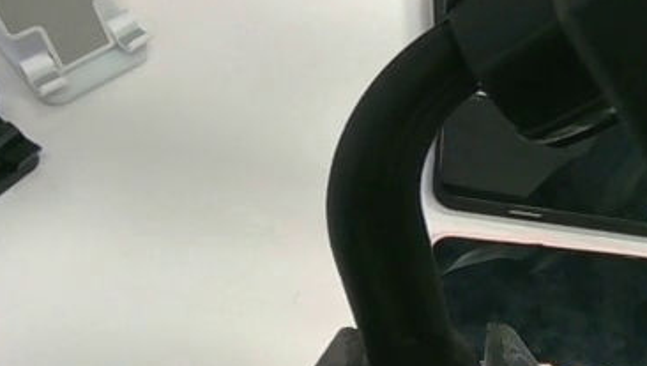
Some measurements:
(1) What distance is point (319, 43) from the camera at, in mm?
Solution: 475 millimeters
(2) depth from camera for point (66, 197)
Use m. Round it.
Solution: 0.42 meters
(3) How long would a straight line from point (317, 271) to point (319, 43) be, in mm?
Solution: 149 millimeters
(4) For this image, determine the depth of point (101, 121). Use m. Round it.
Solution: 0.44 meters
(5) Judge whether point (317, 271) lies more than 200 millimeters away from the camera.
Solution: yes
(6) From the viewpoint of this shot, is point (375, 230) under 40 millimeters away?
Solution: no
